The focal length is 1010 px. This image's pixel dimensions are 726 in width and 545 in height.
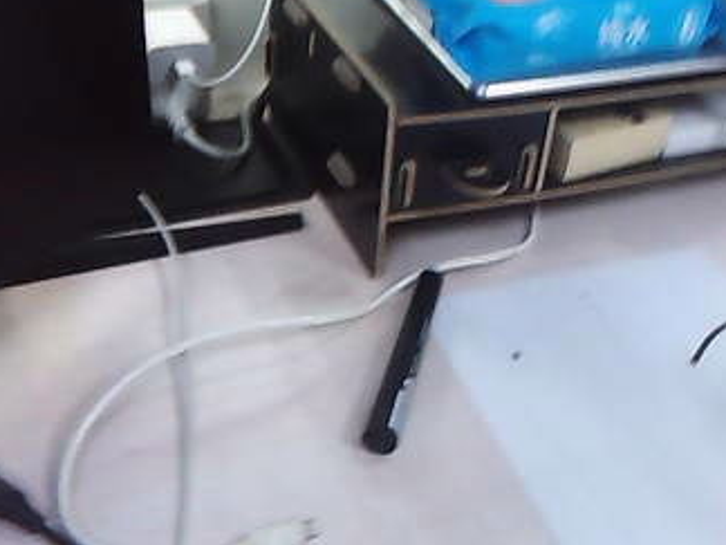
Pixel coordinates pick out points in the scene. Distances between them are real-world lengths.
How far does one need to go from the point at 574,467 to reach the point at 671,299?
16.4 centimetres

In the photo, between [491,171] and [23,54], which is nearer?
[23,54]

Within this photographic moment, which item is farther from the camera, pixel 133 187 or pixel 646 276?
pixel 646 276

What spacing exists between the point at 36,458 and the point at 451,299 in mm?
239

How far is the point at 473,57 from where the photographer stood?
1.861ft

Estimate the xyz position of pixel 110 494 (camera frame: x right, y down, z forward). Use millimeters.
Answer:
(-112, 100, 489)

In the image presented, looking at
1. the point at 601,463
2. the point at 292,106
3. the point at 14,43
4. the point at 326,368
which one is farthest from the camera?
the point at 292,106

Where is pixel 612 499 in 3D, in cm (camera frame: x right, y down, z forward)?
(12.3, 11.2, 49.5)

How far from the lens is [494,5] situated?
0.561m

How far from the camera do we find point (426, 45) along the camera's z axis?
59.3cm

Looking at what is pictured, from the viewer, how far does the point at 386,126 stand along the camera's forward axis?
56.0 centimetres

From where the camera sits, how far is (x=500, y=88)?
0.579 meters

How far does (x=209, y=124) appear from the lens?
0.742m

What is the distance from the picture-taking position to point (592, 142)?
0.632 m

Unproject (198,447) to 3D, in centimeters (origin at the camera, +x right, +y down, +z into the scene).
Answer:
(-7.8, 8.4, 51.2)

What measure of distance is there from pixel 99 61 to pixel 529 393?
0.910 feet

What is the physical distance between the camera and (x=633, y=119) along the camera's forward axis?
64.6 cm

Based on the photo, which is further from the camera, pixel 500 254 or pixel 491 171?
pixel 500 254

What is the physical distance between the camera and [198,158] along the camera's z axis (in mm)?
708

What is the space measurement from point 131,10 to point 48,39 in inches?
2.04

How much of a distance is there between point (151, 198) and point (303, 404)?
0.199 meters

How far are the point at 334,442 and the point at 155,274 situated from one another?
0.544 ft

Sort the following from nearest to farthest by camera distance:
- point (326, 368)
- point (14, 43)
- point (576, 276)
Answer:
point (14, 43) → point (326, 368) → point (576, 276)
